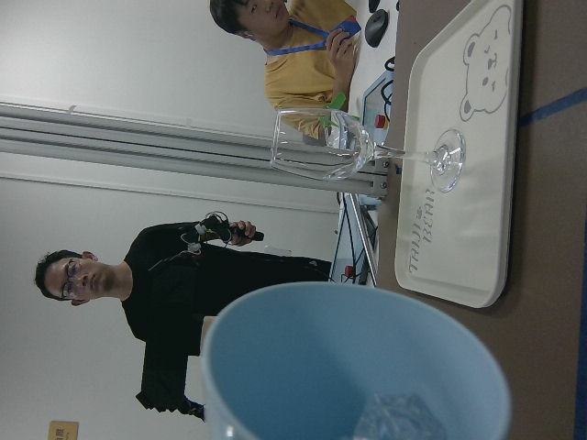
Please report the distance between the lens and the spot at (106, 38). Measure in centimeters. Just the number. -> 248.1
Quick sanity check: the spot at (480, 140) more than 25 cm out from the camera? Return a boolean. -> True
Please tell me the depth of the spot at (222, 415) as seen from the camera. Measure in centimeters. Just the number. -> 13.9
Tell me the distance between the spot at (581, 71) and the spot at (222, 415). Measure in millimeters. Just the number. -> 325
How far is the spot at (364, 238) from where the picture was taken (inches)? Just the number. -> 37.8
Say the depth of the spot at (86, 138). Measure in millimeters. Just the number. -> 589
